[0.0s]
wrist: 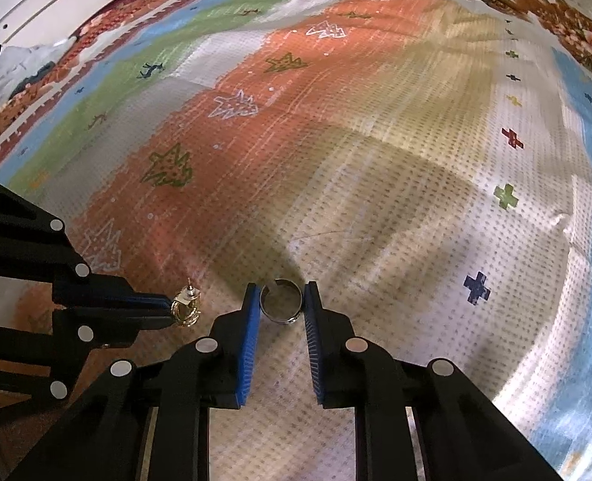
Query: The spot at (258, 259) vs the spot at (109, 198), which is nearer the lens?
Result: The spot at (258, 259) is closest.
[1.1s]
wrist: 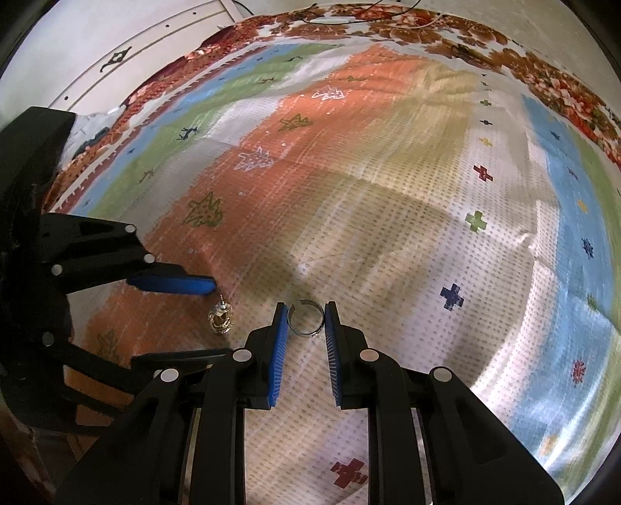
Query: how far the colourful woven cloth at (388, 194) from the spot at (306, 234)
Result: It comes to 6.4 cm.
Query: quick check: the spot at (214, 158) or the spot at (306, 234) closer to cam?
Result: The spot at (306, 234) is nearer the lens.
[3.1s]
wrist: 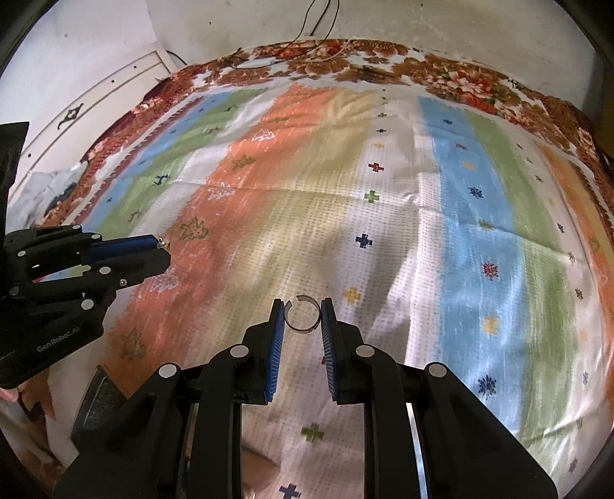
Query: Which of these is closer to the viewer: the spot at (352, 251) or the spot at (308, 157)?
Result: The spot at (352, 251) is closer.
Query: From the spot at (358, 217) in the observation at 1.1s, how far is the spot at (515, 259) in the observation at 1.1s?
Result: Estimated: 11.6 cm.
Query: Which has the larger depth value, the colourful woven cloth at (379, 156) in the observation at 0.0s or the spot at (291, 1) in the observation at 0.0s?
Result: The spot at (291, 1) in the observation at 0.0s is more distant.
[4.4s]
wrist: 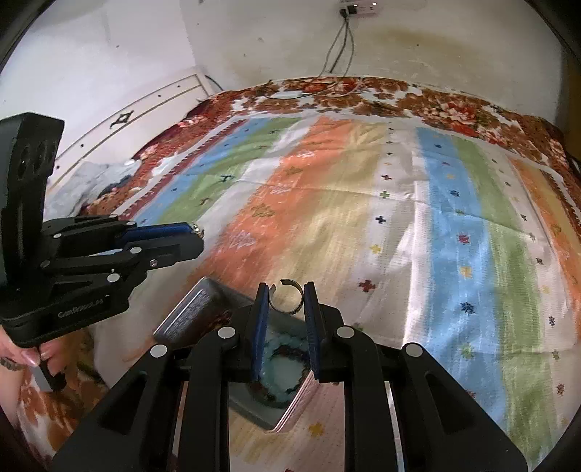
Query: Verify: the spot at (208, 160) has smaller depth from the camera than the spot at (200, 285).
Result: No.
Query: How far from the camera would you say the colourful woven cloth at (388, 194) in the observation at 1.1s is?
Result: Roughly 15.8 cm.
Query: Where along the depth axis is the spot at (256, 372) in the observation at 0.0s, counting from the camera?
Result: It's roughly 11.2 cm from the lens.
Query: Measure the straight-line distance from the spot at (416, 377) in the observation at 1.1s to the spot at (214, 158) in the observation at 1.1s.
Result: ~24.5 cm
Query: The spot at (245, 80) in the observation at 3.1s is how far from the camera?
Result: I'd say 60.6 cm.
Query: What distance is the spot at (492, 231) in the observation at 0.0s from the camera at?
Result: The spot at (492, 231) in the observation at 0.0s sits about 12.1 cm away.
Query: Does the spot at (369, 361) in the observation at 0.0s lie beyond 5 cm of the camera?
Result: Yes.
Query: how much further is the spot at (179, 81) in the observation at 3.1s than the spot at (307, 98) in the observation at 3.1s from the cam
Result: About 25.8 cm further away.
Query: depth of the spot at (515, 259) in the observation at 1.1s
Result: I'd estimate 11.6 cm.
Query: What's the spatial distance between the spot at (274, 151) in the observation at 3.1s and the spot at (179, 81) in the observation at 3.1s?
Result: Close to 82.7 cm.
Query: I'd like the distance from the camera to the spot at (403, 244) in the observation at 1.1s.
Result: The depth is 13.9 cm.
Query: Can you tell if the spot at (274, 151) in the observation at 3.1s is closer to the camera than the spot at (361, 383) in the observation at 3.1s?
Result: No.
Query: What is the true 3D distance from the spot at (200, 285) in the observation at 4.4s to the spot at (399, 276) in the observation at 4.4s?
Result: It's about 22.9 cm.
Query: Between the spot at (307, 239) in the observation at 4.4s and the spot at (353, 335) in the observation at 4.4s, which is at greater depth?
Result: Farther: the spot at (307, 239) in the observation at 4.4s
